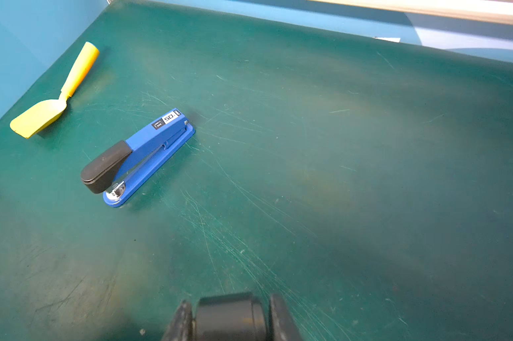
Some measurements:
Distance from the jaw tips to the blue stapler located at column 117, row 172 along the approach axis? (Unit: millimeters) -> about 186 mm
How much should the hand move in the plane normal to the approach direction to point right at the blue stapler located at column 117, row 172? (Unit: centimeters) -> left by 12.7 cm; down by 2.4 cm
